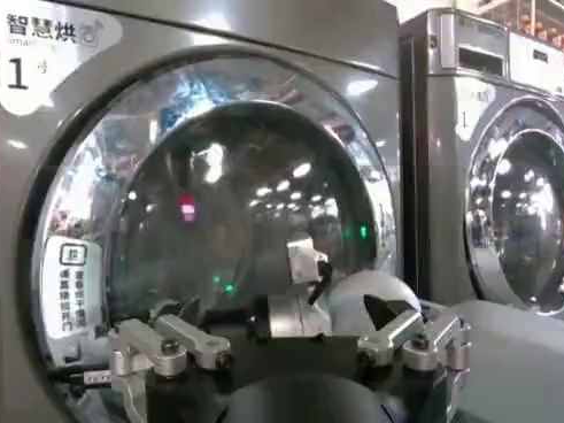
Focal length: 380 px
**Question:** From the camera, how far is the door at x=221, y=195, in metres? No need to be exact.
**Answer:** 0.52

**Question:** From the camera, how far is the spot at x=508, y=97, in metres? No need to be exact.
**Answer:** 0.84

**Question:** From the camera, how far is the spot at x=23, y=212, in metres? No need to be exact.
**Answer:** 0.38

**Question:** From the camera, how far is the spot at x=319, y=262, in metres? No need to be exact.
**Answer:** 0.35

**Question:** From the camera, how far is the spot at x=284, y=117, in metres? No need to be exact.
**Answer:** 0.55

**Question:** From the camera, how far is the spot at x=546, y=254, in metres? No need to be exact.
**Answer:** 1.00

